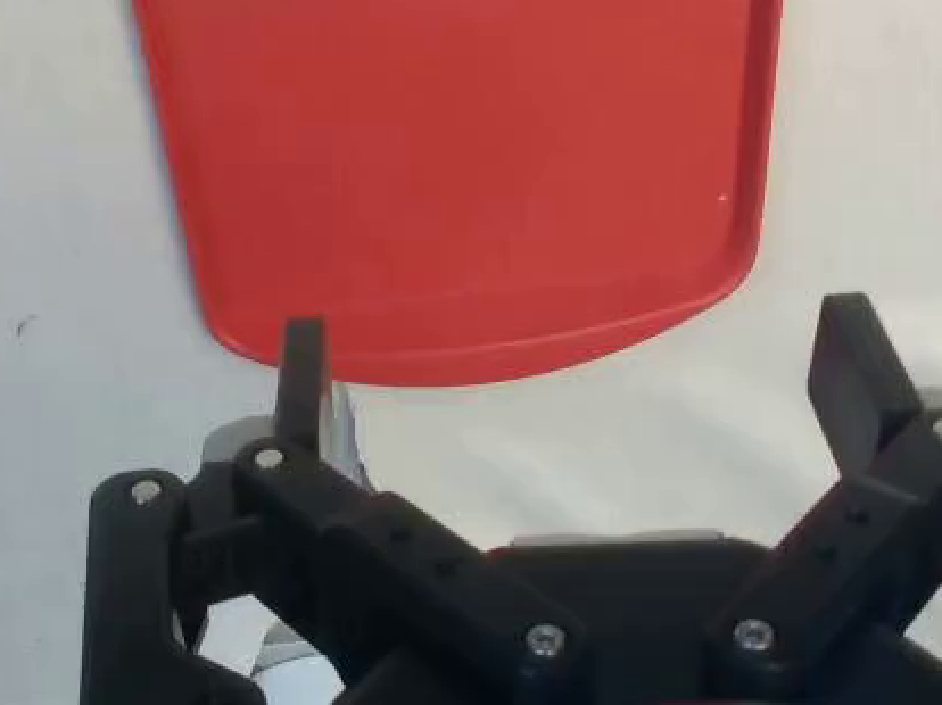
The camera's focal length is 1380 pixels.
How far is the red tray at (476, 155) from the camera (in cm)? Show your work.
Actual size ≈ 25.9 cm
Opposite edges: (171, 164), (763, 164)
Apparent size = 763 − 171 = 592 px
Distance = focal length × actual size ÷ apparent size = 1380 × 25.9 ÷ 592 = 60.4 cm
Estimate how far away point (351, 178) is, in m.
0.613
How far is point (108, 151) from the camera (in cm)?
60.0
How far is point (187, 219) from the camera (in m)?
0.612
